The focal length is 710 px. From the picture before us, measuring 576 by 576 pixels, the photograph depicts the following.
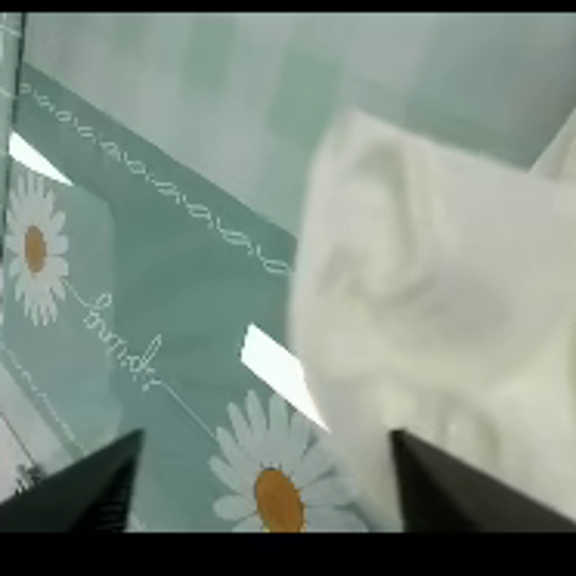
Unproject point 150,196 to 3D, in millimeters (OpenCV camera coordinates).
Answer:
(-91, -60, 467)

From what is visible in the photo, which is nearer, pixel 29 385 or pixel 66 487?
pixel 66 487

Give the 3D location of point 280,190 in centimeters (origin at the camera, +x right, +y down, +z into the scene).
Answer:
(-0.4, -5.1, 36.9)

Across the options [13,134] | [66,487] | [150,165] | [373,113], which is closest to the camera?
[66,487]

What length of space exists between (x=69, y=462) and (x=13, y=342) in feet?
0.492

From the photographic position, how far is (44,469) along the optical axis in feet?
2.163

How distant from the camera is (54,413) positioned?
62.6cm

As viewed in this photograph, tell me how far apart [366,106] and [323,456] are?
171 mm

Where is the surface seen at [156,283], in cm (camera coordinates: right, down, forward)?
(-8.8, -0.3, 47.0)

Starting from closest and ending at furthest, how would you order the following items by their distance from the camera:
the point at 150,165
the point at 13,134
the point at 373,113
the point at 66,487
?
the point at 66,487 → the point at 373,113 → the point at 150,165 → the point at 13,134

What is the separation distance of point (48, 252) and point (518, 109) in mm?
446

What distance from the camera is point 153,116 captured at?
0.457 m

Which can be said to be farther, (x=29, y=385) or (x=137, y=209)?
(x=29, y=385)

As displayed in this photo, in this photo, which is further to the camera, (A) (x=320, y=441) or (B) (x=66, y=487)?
(A) (x=320, y=441)

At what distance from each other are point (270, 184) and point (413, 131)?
93 millimetres

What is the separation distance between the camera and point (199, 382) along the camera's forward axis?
1.441ft

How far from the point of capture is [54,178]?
58.1cm

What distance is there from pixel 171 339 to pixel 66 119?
0.213m

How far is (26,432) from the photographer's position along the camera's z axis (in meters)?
0.687

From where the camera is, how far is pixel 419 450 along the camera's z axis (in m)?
0.178

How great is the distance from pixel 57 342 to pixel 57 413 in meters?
0.067

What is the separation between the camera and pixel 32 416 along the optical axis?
0.670m

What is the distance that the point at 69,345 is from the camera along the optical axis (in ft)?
1.922
